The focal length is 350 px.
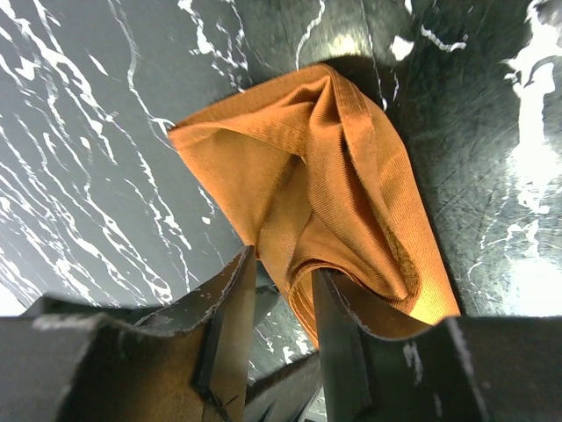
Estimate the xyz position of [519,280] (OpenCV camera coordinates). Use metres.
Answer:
(0.094, 0.026, 0.136)

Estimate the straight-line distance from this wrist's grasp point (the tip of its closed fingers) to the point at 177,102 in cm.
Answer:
8.7

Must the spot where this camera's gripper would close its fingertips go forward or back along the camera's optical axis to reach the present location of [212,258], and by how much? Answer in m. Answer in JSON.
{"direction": "forward", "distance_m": 0.073}

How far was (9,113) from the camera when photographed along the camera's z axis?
0.228m

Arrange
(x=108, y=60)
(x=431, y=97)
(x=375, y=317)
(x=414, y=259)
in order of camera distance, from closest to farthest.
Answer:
(x=375, y=317), (x=431, y=97), (x=414, y=259), (x=108, y=60)

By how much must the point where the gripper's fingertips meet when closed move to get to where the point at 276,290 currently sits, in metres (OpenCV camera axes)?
(-0.003, 0.026, 0.055)

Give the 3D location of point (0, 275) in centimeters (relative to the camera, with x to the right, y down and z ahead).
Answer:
(-39.6, 8.5, 47.4)

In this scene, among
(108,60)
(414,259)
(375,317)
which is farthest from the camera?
(108,60)

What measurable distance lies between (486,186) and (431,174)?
1.9 cm

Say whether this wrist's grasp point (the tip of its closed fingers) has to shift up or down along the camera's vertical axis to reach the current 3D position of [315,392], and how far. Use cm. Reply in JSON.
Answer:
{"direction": "down", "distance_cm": 6.6}

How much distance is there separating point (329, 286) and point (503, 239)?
0.076m

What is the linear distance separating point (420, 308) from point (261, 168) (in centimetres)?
8.9

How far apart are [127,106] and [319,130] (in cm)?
11.2

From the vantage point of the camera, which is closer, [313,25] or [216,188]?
[313,25]

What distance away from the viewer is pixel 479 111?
10.8cm

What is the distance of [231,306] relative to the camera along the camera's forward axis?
0.095 m

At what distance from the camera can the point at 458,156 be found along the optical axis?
0.391 ft

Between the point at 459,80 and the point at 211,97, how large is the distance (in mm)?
97

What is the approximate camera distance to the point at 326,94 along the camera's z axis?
0.118 m

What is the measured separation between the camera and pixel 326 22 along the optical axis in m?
0.113

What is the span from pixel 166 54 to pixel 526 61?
132mm

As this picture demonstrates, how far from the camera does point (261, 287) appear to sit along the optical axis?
0.667 feet

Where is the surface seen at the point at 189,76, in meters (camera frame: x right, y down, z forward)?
(-0.041, -0.060, 0.149)

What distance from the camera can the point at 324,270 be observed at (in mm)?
117

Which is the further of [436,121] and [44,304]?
[44,304]

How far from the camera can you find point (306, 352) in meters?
0.237
